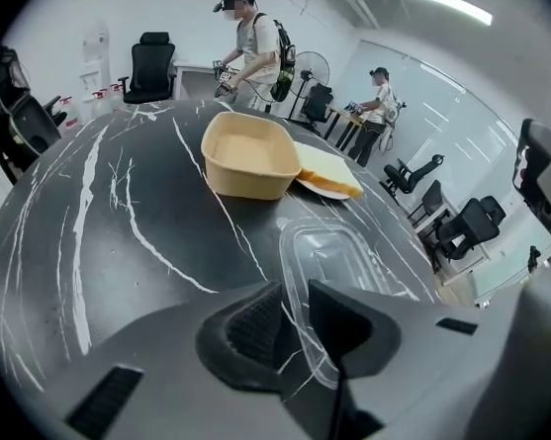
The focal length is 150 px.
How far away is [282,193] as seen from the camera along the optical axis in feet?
0.598

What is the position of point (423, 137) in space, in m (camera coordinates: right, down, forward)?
(2.382, -1.318, 1.514)

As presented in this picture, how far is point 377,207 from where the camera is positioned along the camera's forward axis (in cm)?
26.7

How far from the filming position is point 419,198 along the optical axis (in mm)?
1851

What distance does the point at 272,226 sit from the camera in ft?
0.527

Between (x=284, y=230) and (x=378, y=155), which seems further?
(x=378, y=155)

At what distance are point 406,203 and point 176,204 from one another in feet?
10.177

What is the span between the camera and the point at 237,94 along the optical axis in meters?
1.086

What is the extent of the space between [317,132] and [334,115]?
21.29 inches

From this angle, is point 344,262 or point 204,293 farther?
point 344,262

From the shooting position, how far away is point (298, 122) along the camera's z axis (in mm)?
2853

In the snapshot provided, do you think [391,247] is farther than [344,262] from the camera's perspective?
Yes

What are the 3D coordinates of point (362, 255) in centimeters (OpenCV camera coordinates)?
(11.2, 4.8, 17.3)

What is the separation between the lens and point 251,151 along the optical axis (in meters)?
0.234

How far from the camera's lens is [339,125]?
248.7 centimetres

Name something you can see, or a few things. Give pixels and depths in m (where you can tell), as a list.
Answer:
- clear plastic tub (336,254)
- tan tub (248,155): 0.225 m

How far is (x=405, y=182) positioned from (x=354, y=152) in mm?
898

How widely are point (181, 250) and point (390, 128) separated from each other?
241.0 cm
